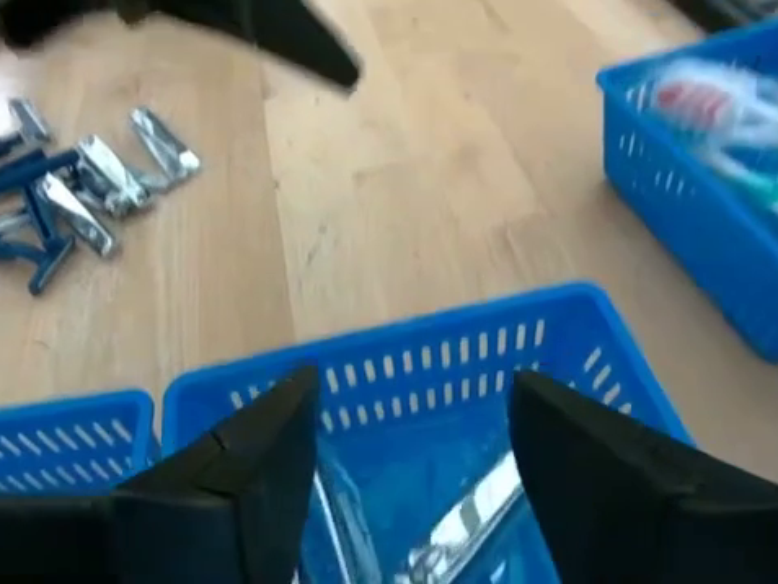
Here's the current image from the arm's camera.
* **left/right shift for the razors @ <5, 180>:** left 240 millimeters
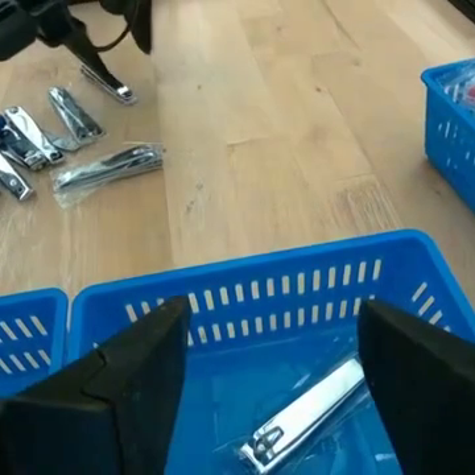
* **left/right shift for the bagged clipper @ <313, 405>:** right 25 millimeters
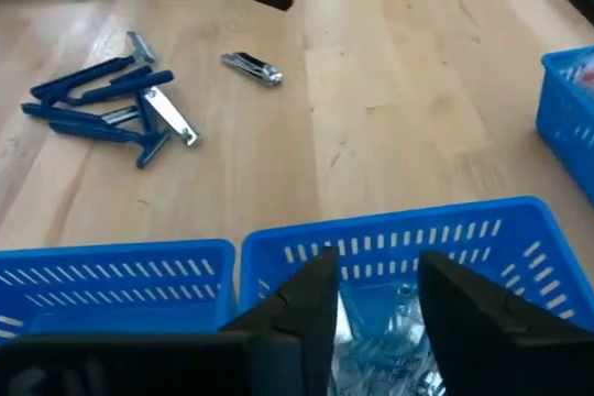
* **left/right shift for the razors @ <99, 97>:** left 238 millimeters
